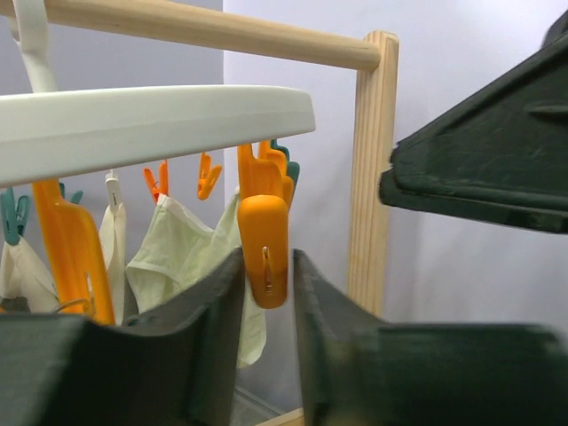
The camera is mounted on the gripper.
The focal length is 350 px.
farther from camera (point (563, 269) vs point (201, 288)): point (563, 269)
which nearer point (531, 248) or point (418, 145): point (418, 145)
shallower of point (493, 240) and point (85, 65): point (493, 240)
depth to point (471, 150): 83 mm
